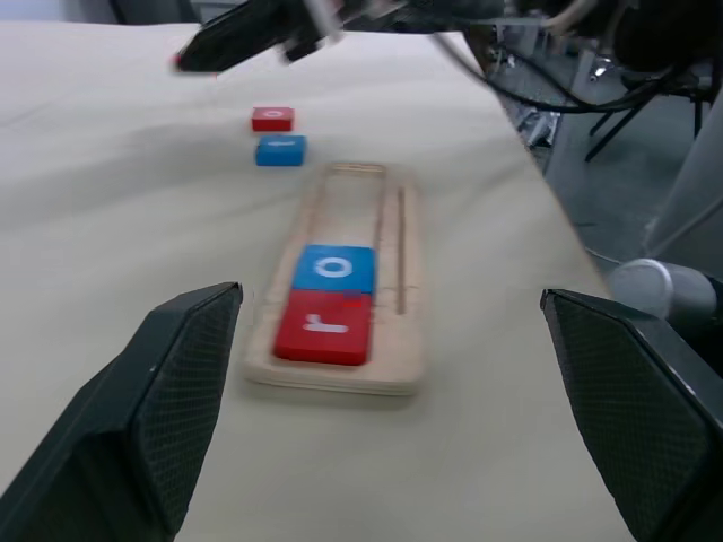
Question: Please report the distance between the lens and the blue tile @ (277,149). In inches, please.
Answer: Roughly 10.5 inches from the viewpoint.

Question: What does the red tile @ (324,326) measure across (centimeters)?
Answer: 2.9 centimeters

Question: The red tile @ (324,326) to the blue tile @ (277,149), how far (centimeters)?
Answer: Somewhere around 15.8 centimeters.

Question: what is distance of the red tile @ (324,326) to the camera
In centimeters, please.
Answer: It's roughly 14.3 centimeters from the lens.

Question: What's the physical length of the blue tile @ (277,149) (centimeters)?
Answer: I'd guess 2.9 centimeters.

